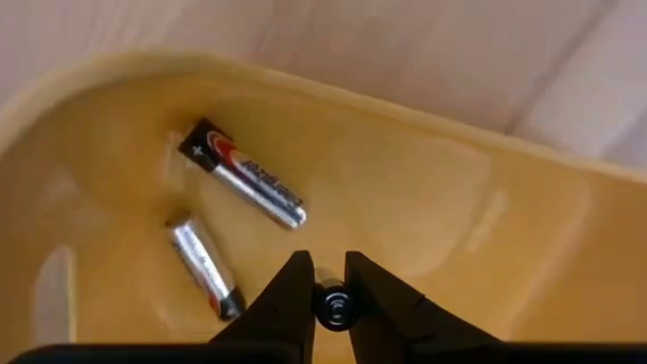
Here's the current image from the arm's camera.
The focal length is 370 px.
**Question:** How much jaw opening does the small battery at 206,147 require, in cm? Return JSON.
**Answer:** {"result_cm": 1.2}

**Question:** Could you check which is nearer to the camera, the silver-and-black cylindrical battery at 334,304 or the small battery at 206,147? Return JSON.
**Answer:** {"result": "silver-and-black cylindrical battery"}

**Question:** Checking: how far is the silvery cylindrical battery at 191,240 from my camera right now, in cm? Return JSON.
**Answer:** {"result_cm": 14.0}

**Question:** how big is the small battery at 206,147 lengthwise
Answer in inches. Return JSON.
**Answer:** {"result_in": 2.1}

